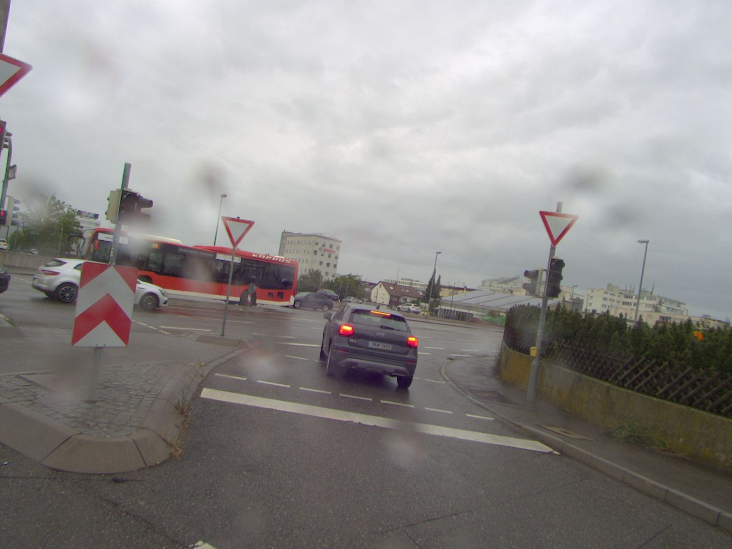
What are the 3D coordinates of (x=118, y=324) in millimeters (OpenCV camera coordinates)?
(-2337, 455, 4154)

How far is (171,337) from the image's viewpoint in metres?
10.5

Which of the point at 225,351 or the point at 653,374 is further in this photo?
the point at 225,351

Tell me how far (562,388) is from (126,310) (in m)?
8.61

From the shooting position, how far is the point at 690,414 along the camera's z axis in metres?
6.73

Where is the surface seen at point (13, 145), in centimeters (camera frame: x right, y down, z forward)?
(-499, -176, 623)

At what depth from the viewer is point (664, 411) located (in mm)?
7119

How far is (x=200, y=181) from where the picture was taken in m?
10.8

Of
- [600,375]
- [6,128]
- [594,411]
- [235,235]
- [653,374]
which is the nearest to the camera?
[6,128]

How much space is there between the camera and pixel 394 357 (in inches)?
340

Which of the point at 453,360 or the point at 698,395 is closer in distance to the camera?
the point at 698,395

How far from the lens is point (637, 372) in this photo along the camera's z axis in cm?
789

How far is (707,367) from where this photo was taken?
23.1 ft

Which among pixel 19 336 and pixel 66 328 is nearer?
pixel 19 336

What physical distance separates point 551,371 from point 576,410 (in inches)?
54.1

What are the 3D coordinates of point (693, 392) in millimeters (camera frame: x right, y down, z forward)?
(4803, 1680, 6802)

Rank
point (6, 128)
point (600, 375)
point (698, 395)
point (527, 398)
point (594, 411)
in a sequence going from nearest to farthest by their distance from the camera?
point (6, 128), point (698, 395), point (594, 411), point (600, 375), point (527, 398)

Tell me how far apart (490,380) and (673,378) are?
600cm

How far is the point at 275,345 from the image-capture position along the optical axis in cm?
1244

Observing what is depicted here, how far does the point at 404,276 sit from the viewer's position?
8.75 m

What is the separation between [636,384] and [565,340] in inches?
98.9

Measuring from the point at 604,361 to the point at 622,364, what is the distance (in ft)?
1.90

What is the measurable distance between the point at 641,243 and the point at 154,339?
31476mm
